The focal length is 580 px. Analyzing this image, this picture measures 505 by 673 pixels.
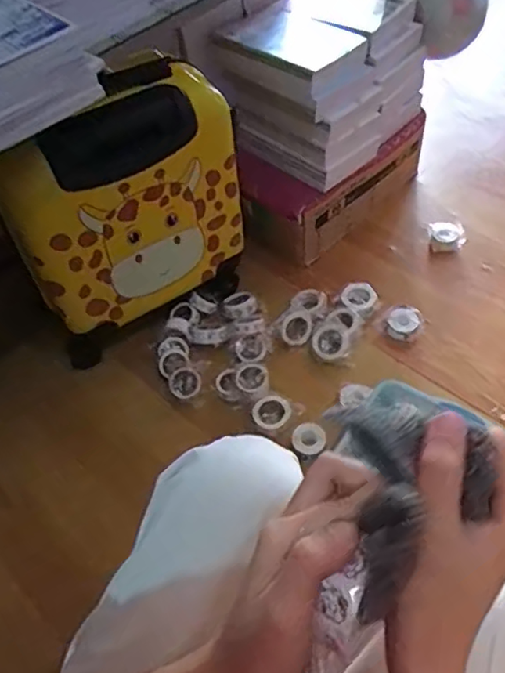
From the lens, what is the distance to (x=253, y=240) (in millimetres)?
1187

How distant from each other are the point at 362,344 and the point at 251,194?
364 mm

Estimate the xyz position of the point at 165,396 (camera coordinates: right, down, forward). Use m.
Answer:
(-0.155, 0.107, 1.044)

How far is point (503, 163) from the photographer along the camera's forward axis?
1314 millimetres

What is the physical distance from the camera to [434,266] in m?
1.13

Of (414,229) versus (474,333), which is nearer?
(474,333)

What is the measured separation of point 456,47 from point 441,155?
0.29m

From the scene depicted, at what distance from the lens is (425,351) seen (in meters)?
1.00

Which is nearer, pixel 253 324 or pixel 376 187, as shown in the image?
pixel 253 324

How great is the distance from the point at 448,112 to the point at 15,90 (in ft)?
4.18

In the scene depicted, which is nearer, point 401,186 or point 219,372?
point 219,372

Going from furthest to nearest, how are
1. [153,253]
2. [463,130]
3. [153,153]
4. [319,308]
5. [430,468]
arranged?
1. [463,130]
2. [319,308]
3. [153,253]
4. [153,153]
5. [430,468]

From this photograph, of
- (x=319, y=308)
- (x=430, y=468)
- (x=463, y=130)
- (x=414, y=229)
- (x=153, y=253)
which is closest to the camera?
(x=430, y=468)

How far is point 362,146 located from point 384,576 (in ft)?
3.14

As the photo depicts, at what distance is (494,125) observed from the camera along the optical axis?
141.6 centimetres

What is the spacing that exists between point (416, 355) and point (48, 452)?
26.17 inches

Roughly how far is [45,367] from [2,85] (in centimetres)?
58.4

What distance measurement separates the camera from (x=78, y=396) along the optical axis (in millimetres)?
1058

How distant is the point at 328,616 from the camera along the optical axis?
0.27 m

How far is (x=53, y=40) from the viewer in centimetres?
60.9

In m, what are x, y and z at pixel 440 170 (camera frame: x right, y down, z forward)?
(0.459, -0.406, 1.374)

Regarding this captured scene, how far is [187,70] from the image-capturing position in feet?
2.84

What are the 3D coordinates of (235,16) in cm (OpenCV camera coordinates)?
(-3.0, -55.4, 97.2)
